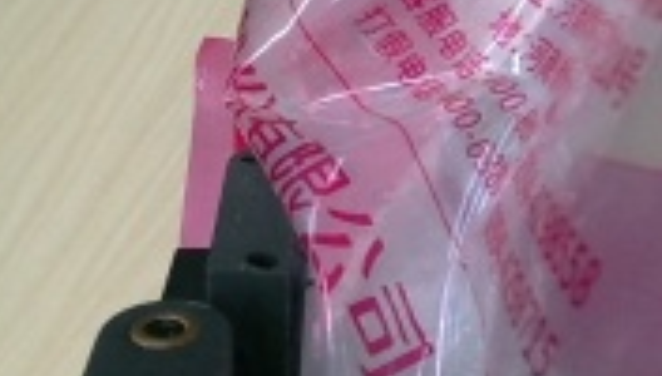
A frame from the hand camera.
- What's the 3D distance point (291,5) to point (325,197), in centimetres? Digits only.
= 5.0
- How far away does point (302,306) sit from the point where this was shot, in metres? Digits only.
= 0.091
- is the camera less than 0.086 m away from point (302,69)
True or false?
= False.
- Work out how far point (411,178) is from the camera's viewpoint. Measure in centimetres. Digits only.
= 10.0
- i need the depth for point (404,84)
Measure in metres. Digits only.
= 0.124
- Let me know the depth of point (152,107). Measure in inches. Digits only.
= 12.2
